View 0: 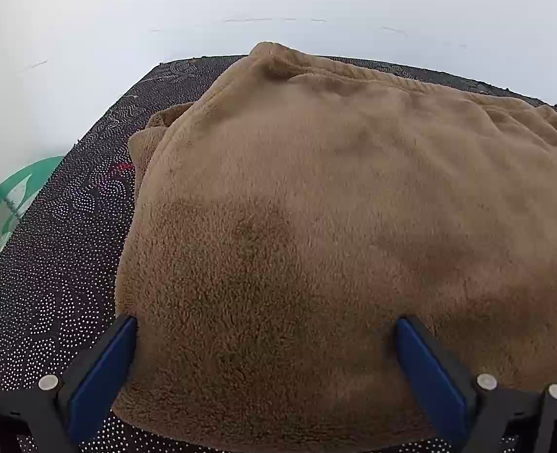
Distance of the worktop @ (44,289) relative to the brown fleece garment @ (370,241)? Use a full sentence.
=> As the crow flies, the brown fleece garment @ (370,241) to the worktop @ (44,289) is 0.197 meters.
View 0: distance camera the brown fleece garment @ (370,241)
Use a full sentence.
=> In camera coordinates, the brown fleece garment @ (370,241) has a depth of 0.121 meters.
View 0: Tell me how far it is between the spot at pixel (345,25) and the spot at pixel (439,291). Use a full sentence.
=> The actual distance between the spot at pixel (345,25) and the spot at pixel (439,291) is close to 0.452 meters.
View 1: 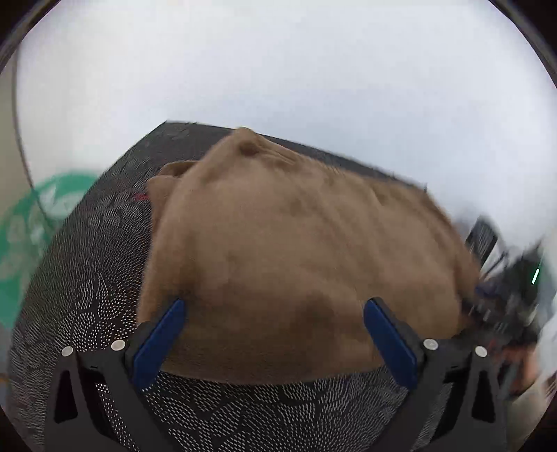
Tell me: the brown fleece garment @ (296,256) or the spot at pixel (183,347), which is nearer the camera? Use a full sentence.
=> For the brown fleece garment @ (296,256) versus the spot at pixel (183,347), closer to the camera is the spot at pixel (183,347).
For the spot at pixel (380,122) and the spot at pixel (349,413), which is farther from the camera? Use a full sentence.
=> Out of the spot at pixel (380,122) and the spot at pixel (349,413), the one further from the camera is the spot at pixel (380,122).
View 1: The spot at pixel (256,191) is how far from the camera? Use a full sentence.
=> From where the picture was taken, the spot at pixel (256,191) is about 0.201 meters away.
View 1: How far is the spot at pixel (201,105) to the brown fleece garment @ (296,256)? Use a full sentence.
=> The spot at pixel (201,105) and the brown fleece garment @ (296,256) are 0.452 meters apart.
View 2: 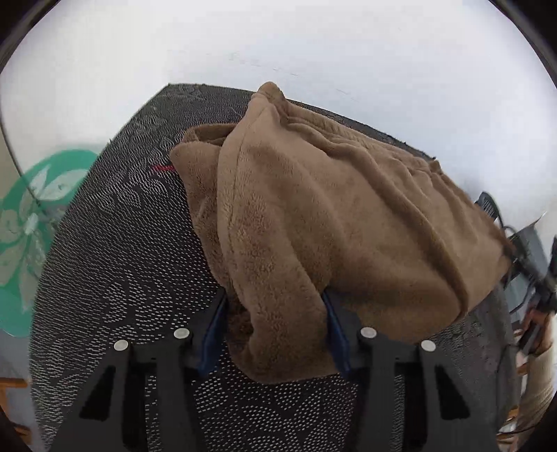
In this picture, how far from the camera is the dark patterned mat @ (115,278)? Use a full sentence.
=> The camera is separated from the dark patterned mat @ (115,278) by 0.122 meters.
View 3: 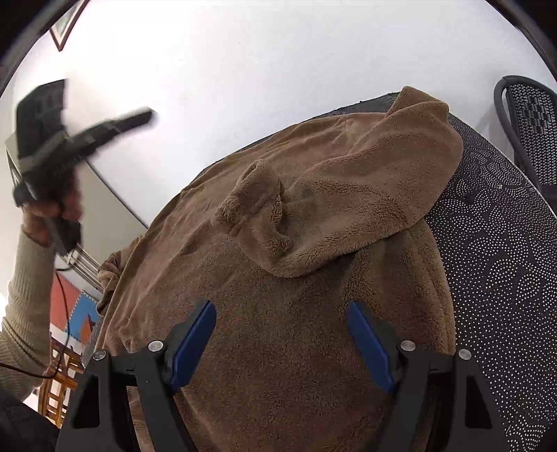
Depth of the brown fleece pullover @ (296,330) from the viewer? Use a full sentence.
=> From the lens, the brown fleece pullover @ (296,330) is about 0.140 meters away.
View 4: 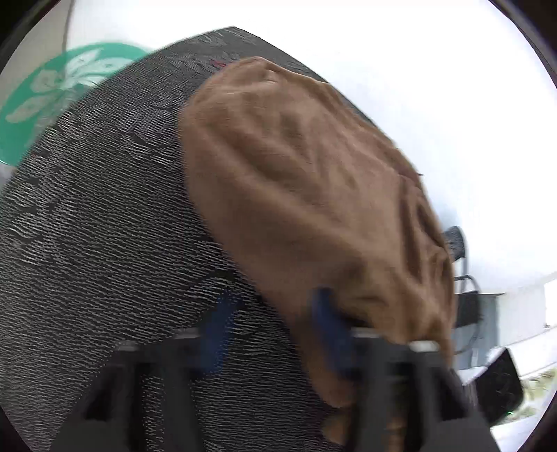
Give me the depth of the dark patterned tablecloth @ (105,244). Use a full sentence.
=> The distance between the lens and the dark patterned tablecloth @ (105,244) is 0.113 meters.
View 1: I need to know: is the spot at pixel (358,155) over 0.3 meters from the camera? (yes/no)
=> yes
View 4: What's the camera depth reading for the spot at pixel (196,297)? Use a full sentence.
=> The estimated depth of the spot at pixel (196,297) from the camera is 0.139 meters.
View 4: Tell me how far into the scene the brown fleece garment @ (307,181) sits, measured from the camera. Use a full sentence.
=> The brown fleece garment @ (307,181) is at a depth of 0.127 meters.
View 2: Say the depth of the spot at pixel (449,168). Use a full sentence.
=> From the lens, the spot at pixel (449,168) is about 0.582 meters away.
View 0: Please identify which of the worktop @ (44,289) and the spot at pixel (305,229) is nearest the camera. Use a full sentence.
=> Of the worktop @ (44,289) and the spot at pixel (305,229), the camera is closer to the spot at pixel (305,229).
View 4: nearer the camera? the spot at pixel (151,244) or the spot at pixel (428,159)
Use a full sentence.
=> The nearer to the camera, of the spot at pixel (151,244) and the spot at pixel (428,159), is the spot at pixel (151,244).
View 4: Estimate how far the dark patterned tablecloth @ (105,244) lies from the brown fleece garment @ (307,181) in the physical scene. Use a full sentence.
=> The direct distance between the brown fleece garment @ (307,181) and the dark patterned tablecloth @ (105,244) works out to 0.142 meters.
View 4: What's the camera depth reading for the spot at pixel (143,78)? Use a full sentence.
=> The photo places the spot at pixel (143,78) at a depth of 0.166 meters.
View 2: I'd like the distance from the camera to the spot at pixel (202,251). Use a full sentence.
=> The spot at pixel (202,251) sits 0.153 meters from the camera.
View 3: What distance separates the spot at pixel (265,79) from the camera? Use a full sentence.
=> Seen from the camera, the spot at pixel (265,79) lies at a depth of 0.485 meters.
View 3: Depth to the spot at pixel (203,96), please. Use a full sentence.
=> The estimated depth of the spot at pixel (203,96) from the camera is 0.548 meters.
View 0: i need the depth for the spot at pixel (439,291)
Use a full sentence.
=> In camera coordinates, the spot at pixel (439,291) has a depth of 0.108 meters.
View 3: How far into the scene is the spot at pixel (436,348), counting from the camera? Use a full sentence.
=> Along the camera's viewing axis, the spot at pixel (436,348) is 0.079 meters out.
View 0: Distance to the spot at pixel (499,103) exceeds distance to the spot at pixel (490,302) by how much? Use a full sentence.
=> Compared with the spot at pixel (490,302), the spot at pixel (499,103) is farther from the lens by 0.143 meters.
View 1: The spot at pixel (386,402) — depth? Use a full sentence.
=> The spot at pixel (386,402) is at a depth of 0.124 meters.
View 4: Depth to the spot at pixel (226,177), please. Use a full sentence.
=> From the look of it, the spot at pixel (226,177) is 0.118 meters from the camera.
